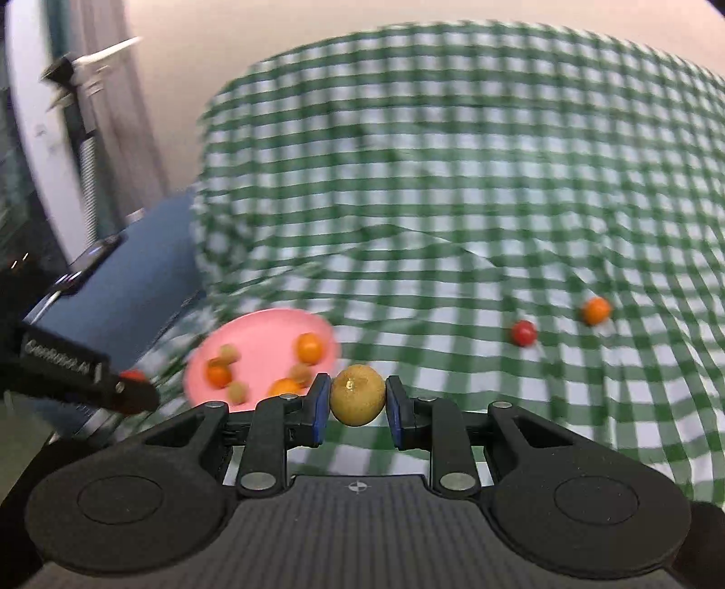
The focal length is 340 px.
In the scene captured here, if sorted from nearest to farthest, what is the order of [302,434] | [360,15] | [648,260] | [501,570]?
[501,570], [302,434], [648,260], [360,15]

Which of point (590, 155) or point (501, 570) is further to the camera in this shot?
point (590, 155)

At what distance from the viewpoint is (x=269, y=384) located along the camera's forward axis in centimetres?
39.0

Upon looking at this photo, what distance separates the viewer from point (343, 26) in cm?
62.6

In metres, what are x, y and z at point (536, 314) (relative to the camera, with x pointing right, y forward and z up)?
(0.241, 0.417, -0.016)

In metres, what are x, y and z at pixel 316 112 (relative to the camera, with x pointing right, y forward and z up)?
(-0.088, 0.627, 0.401)

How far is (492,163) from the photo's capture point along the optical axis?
1.891 feet

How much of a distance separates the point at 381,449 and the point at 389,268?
31.8 cm

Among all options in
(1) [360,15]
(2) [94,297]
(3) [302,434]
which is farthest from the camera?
(1) [360,15]

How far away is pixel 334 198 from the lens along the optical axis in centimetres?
65.5

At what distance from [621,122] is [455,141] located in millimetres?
387

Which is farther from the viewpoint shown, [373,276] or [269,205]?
[269,205]

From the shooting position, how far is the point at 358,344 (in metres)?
0.435

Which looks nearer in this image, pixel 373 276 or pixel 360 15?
pixel 373 276

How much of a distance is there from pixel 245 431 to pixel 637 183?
747 mm

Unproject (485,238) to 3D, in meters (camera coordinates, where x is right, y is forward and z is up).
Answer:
(0.219, 0.550, 0.112)

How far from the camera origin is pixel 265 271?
0.608 metres

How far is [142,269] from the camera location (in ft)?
1.420

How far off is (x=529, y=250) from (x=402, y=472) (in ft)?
1.365

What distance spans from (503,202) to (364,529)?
628mm

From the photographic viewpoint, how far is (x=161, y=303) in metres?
0.459

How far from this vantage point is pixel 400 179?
0.621 m

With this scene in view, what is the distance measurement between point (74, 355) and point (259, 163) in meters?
0.645
